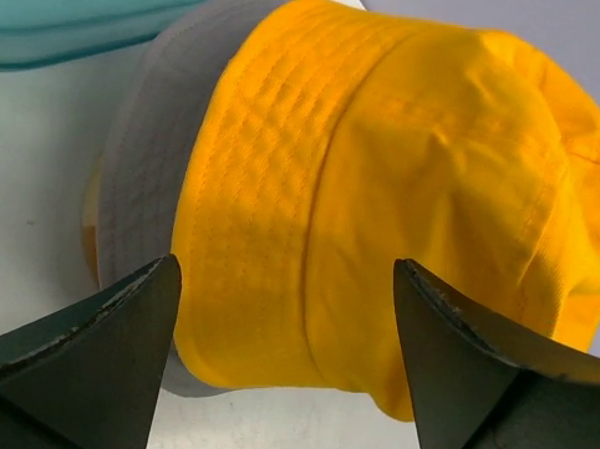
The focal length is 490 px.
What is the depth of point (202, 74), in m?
0.223
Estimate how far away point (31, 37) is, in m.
0.185
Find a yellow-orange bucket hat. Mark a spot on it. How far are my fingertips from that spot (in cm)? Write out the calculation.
Where the fingertips would meet: pixel (288, 266), depth: about 14.9 cm
Yellow-orange bucket hat: pixel (364, 141), depth: about 18.5 cm
Forward = object depth - fingertip depth = 18.5 - 14.9 = 3.6 cm
Right of the fingertips: about 2.7 cm
Down from the fingertips: about -4.3 cm
Total distance = sqrt(forward^2 + right^2 + down^2) = sqrt(3.6^2 + 2.7^2 + (-4.3)^2) = 6.2 cm
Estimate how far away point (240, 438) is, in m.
0.387
